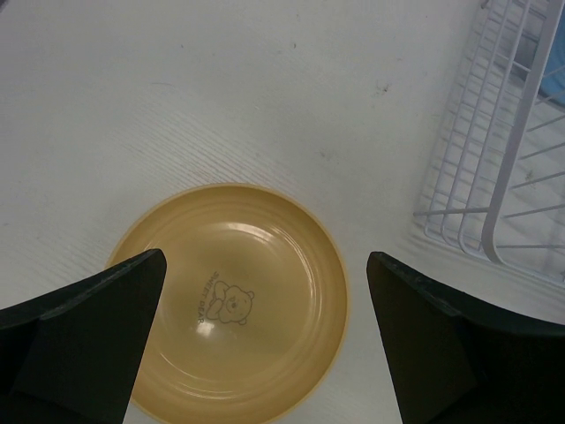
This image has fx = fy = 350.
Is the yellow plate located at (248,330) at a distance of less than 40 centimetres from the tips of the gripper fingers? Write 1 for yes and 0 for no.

1

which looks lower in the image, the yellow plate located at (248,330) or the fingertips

the yellow plate located at (248,330)

